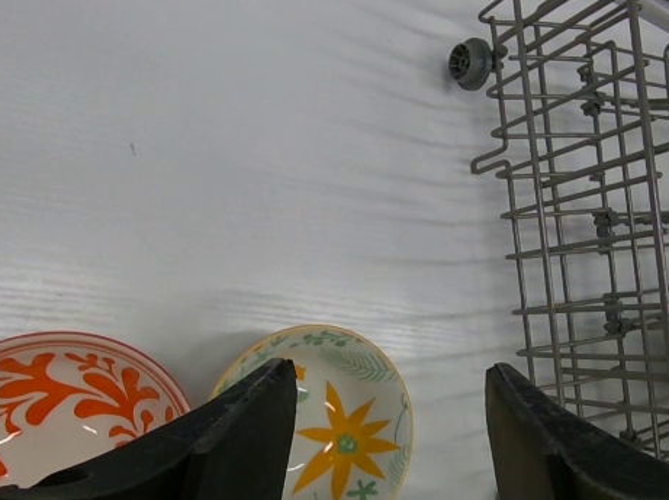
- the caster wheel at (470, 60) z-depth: 15.6 inches
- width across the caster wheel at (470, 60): 1.3 inches
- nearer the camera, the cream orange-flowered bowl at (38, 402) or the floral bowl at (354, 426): the cream orange-flowered bowl
